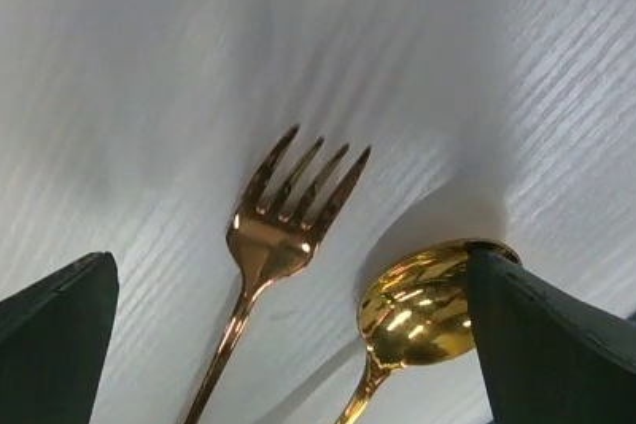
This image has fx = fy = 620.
Operator: How distant is the gold fork from the gripper fingertips? Report lengths in mm.
Robot: About 14 mm
Operator: Find the left/right offset of the gold metal spoon relative to the tips of the gripper. Report lengths in mm.
Robot: Right: 32 mm
